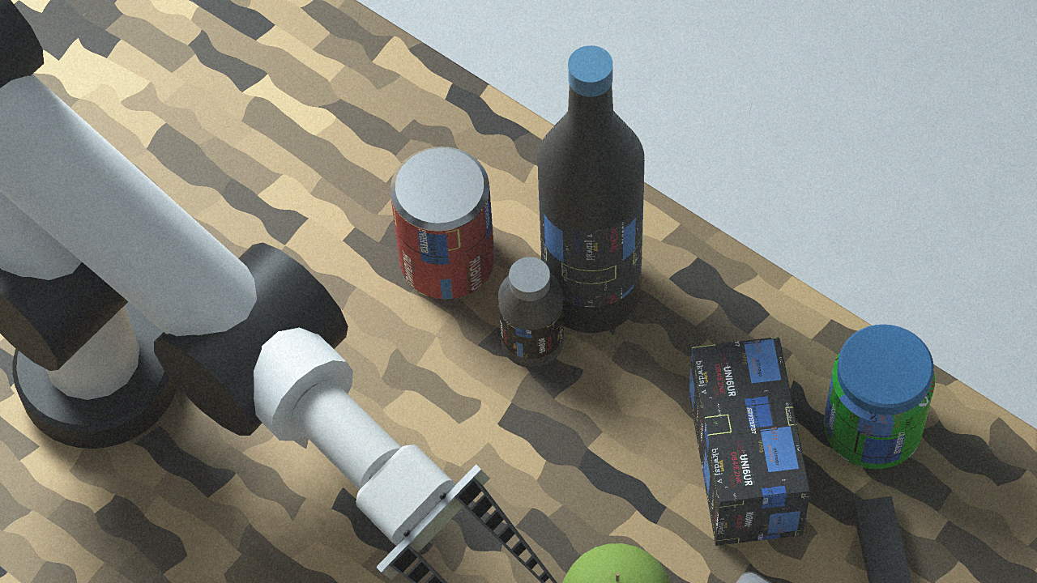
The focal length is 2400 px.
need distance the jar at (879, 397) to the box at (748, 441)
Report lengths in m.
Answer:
Approx. 0.10 m.
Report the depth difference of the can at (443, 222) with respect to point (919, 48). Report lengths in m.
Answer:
Approx. -1.08 m.
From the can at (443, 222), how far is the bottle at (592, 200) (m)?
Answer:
Approx. 0.14 m.
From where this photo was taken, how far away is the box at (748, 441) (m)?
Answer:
Approx. 1.71 m.
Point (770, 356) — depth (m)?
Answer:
Approx. 1.74 m.
